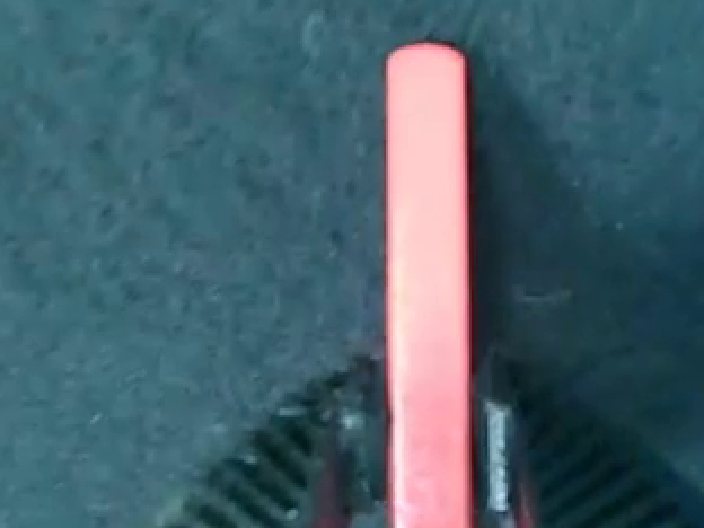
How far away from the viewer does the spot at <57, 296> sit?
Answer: Roughly 147 mm
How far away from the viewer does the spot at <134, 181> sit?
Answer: Roughly 133 mm
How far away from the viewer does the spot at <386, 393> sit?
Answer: Roughly 124 mm
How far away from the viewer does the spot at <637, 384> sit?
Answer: Roughly 136 mm
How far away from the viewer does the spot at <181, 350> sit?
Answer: Roughly 148 mm
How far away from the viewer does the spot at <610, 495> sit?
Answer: Roughly 103 mm
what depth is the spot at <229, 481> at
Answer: Roughly 108 mm
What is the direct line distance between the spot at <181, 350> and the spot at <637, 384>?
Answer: Roughly 64 mm
